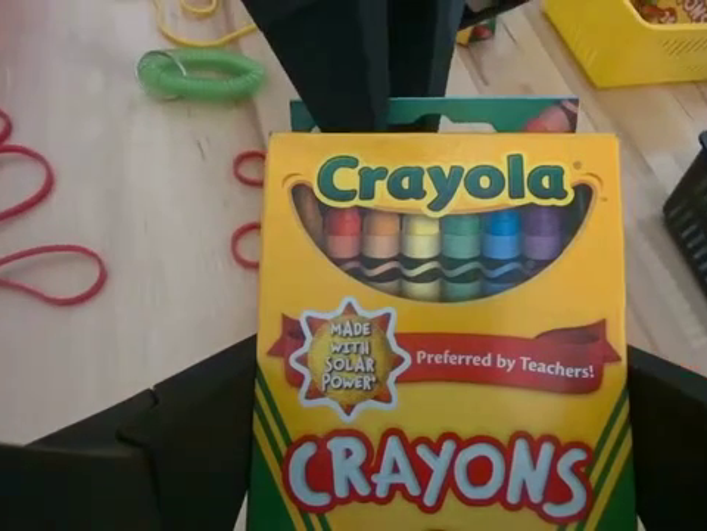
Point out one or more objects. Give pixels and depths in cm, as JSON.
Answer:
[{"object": "yellow bin", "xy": [678, 37], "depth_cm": 27.0}]

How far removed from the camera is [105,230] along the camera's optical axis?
214mm

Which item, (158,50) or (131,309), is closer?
(131,309)

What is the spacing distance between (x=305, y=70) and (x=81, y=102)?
18.7 centimetres

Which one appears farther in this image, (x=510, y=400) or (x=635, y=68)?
(x=635, y=68)

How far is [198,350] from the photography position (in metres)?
0.195

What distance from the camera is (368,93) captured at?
10.2cm

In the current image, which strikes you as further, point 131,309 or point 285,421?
point 131,309

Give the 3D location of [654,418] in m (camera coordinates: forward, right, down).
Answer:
(0.077, 0.051, 0.026)

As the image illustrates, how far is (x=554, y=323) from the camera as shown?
8.2 centimetres

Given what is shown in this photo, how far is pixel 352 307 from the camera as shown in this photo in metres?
0.087

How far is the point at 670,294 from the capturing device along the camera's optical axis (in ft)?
0.795

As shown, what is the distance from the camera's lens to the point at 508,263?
3.33 inches

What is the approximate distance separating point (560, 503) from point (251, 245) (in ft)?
0.564

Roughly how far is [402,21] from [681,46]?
25.7cm

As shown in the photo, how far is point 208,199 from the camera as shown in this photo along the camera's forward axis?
0.750 ft

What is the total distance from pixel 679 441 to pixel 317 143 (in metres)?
0.082

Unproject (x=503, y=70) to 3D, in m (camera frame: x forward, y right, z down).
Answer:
(0.308, 0.099, -0.129)
